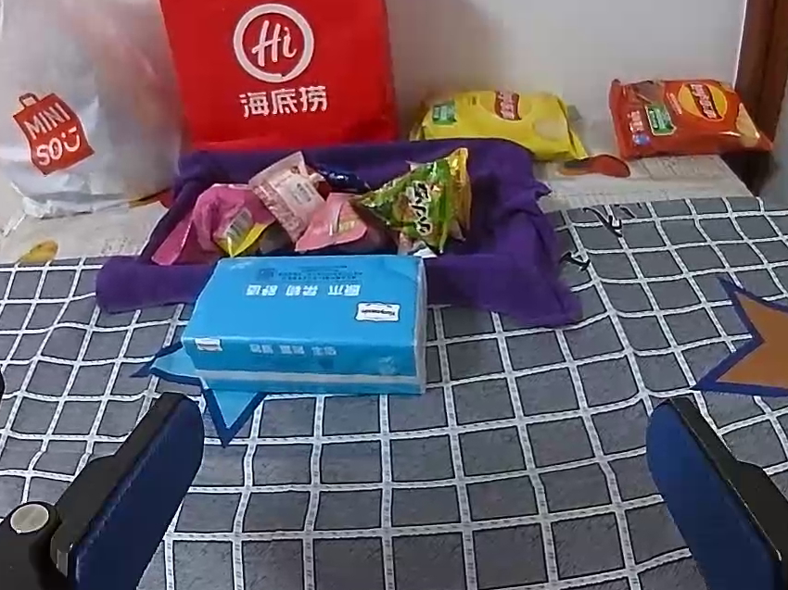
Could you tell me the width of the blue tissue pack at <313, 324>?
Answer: 0.092 m.
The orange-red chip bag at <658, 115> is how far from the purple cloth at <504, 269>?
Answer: 0.340 m.
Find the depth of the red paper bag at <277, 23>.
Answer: 0.527 m.
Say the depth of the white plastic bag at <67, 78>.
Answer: 0.490 m.
